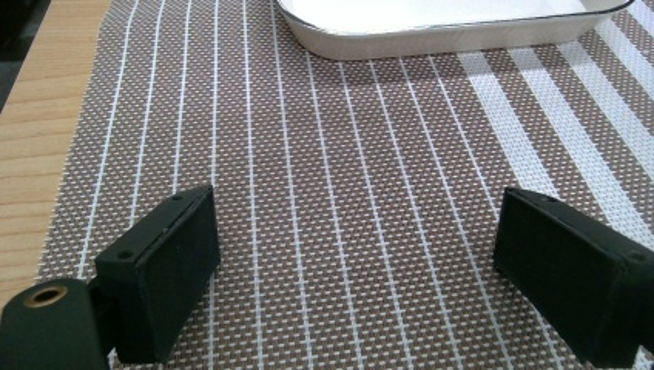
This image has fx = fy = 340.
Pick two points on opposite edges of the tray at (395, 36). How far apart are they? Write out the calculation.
Actual span ≈ 12.1 cm
Edge pixels: (292, 30), (588, 30)
Apparent span = 588 - 292 = 296 px
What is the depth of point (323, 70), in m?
0.137
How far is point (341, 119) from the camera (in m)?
0.125
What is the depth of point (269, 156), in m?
0.117
